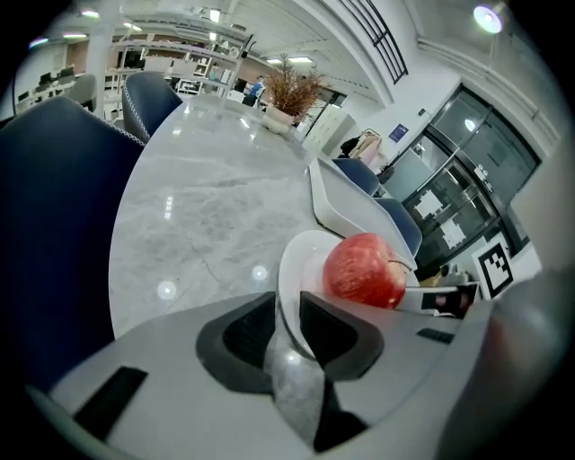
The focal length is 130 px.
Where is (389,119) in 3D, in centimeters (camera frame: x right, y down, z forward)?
(245.5, -261.3, 226.1)

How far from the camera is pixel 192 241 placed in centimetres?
10.1

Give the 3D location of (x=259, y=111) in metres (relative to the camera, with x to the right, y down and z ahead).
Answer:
(-0.155, -0.643, 0.610)

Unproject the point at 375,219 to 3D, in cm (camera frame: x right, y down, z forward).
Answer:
(25.9, -2.3, 35.9)

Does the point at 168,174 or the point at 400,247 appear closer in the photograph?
the point at 168,174

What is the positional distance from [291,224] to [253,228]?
0.05 meters

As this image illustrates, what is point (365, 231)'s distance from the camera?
218mm

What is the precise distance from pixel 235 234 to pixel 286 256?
0.05m

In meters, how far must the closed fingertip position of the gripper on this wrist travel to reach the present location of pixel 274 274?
0.03

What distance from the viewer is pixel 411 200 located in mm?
2480

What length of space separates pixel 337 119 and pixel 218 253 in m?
4.32

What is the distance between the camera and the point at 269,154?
285mm

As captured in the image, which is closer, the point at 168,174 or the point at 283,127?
the point at 168,174

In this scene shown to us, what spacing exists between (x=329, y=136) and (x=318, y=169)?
3925 millimetres

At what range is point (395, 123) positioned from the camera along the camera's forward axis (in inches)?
85.86

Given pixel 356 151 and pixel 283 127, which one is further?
pixel 356 151

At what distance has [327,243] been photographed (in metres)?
0.17

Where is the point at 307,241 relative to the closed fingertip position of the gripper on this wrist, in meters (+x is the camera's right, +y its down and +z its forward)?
(0.016, -0.038, 0.045)

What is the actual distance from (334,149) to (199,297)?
4.44 metres

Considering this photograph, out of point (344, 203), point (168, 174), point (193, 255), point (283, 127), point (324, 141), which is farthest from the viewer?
point (324, 141)

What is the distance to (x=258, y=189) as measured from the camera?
0.613 ft

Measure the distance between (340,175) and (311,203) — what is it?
235 millimetres

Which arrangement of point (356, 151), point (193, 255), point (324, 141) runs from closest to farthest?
point (193, 255) < point (356, 151) < point (324, 141)

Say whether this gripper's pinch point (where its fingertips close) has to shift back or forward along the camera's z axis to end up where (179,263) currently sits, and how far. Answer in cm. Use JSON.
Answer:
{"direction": "back", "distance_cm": 2.5}

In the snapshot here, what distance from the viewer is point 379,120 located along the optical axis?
2.45m

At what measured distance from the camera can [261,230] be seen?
5.73 inches

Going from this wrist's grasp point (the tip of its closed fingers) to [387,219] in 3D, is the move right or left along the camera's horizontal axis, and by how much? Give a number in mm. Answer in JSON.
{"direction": "right", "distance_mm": 380}
